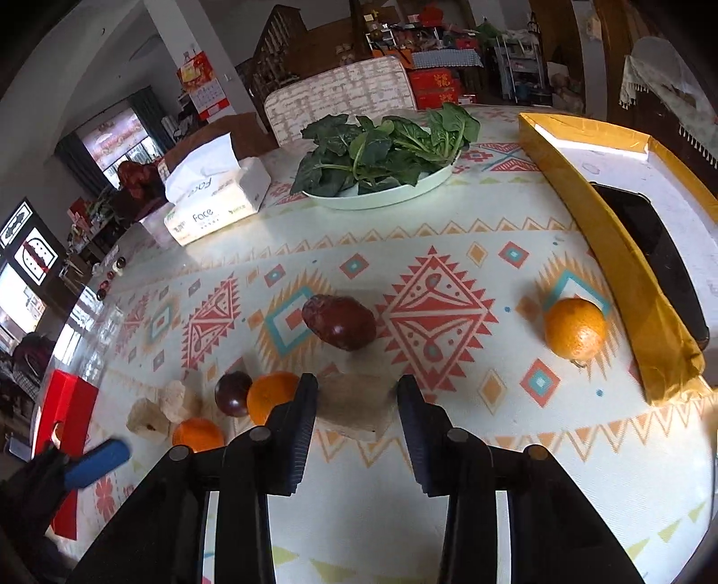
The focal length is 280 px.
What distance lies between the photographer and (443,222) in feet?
0.653

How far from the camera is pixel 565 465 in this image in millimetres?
83

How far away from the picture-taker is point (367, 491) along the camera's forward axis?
10.9 cm

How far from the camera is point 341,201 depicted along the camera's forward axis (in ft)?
0.758

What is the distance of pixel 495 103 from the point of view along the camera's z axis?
220.8cm

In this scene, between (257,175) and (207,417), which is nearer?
(207,417)

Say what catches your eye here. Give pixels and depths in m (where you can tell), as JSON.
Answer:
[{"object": "dark round plum", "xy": [234, 393], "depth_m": 0.140}, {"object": "dark red oval fruit", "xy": [339, 323], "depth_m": 0.139}, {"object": "long yellow box", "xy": [597, 234]}, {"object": "pale tan block", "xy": [355, 409], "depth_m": 0.104}, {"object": "red box", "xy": [67, 404]}, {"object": "table", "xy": [449, 234], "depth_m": 0.189}]

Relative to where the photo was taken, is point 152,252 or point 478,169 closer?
point 478,169

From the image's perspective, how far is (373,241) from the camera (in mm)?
210

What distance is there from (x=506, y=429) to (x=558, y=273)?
10.5 cm

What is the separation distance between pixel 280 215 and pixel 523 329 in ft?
0.864

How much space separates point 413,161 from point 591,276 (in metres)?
0.157

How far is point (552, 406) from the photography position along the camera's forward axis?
10.2cm

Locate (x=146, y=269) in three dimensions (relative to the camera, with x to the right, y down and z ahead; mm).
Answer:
(-355, -69, 369)

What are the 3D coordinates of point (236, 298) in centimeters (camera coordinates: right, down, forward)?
(-10.2, -1.0, 22.4)

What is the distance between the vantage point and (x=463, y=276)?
0.164 meters

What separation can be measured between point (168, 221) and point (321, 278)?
0.890 feet
